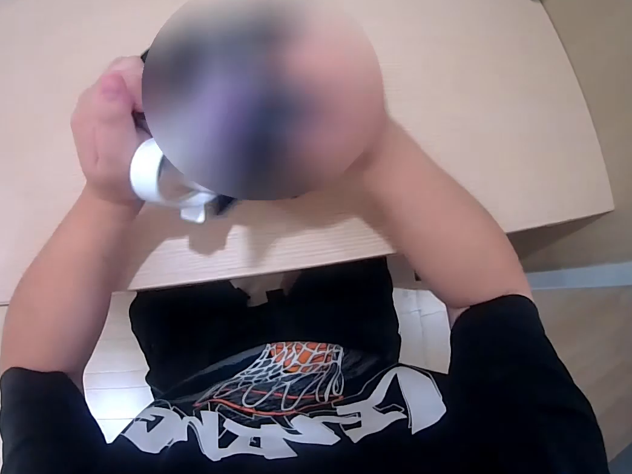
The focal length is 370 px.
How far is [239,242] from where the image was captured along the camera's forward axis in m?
0.340

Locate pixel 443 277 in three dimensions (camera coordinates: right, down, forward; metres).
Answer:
(0.115, 0.037, 0.321)

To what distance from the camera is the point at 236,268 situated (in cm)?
33.7

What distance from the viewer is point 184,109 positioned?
183 millimetres

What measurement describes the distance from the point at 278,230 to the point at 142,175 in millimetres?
168

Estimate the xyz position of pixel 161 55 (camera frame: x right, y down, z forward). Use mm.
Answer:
(-84, -100, 175)

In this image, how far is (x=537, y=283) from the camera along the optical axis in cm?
58.2

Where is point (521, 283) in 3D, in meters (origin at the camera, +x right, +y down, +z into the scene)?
(0.200, 0.046, 0.322)

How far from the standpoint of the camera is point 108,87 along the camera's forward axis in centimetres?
16.8

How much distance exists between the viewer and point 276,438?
0.266 metres

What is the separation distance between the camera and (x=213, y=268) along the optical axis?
332 mm

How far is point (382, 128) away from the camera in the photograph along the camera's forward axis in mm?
240

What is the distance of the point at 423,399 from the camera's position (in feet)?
0.898
